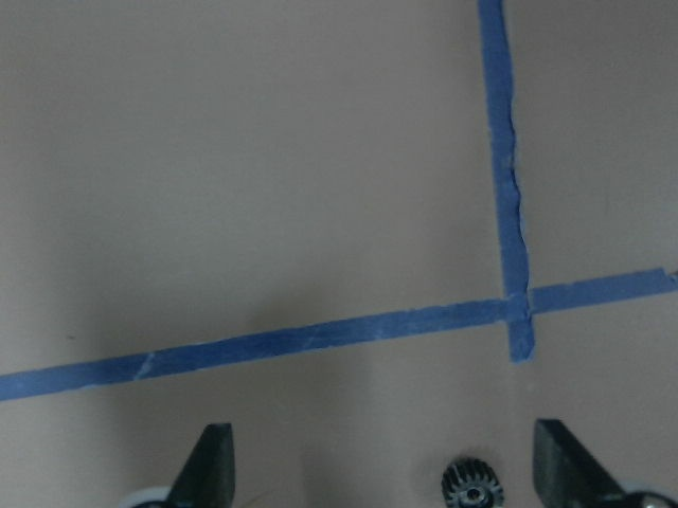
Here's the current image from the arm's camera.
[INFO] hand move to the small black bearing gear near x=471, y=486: 3.6cm to the right / 3.2cm down / 2.1cm forward
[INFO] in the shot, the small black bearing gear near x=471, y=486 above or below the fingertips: below
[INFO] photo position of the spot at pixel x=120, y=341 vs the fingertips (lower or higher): higher
